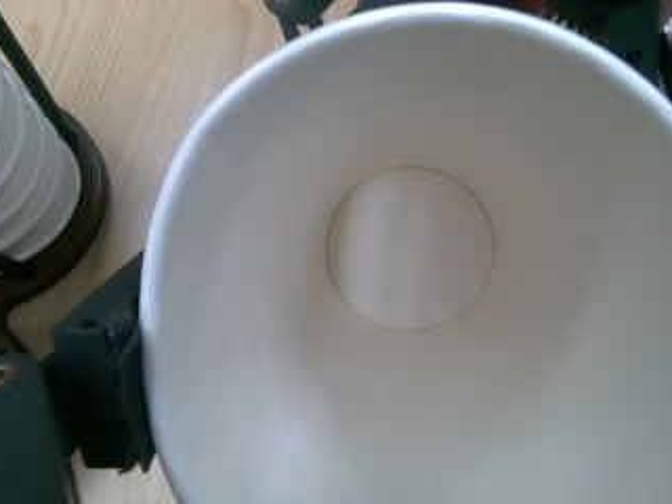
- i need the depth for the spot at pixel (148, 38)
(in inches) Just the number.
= 9.9
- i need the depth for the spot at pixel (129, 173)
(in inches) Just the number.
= 8.9
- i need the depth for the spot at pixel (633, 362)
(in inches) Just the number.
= 2.7
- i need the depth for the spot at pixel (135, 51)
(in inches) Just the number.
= 9.7
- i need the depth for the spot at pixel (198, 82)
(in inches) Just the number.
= 9.6
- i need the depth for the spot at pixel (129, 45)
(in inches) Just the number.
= 9.8
